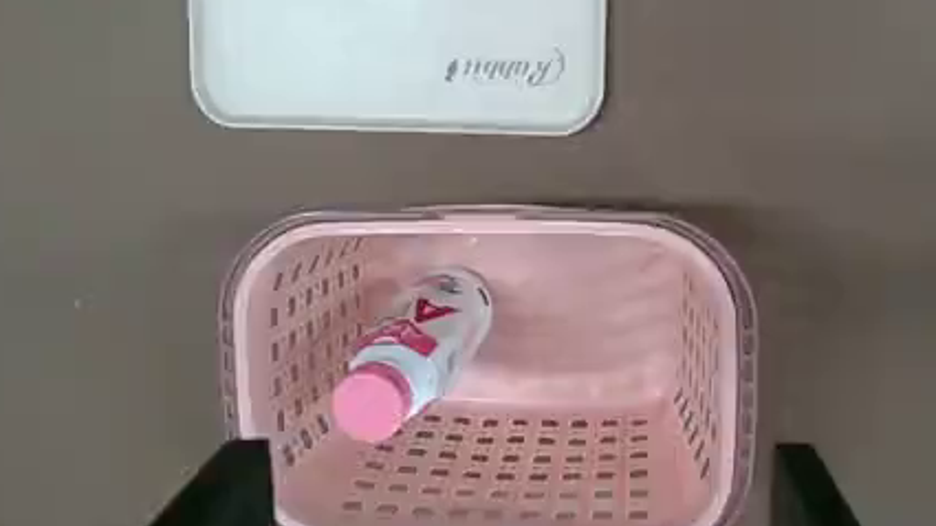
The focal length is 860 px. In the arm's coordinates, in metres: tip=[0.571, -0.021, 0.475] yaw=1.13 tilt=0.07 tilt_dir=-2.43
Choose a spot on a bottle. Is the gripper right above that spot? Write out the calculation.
Bottle: pixel (404, 364)
Spot straight below the gripper: (604, 216)
Error right in the image: about -0.110 m
Error up in the image: about -0.083 m
Image right, in the arm's axes = (cos(yaw), sin(yaw)) = (cos(1.13), sin(1.13)) = (0.427, 0.904)
Image up, in the arm's axes = (-sin(yaw), cos(yaw)) = (-0.904, 0.427)
Move = error right * image right + error up * image up = -0.110 * (0.427, 0.904) + (-0.083) * (-0.904, 0.427) = (0.028, -0.135) m
Target = tip + move = (0.571, -0.021) + (0.028, -0.135) = (0.599, -0.156) m
Length of the move = sqrt(0.028^2 + (-0.135)^2) = 0.138 m
Lined up (within 0.02 m)? 0.138 >= 0.02, so no
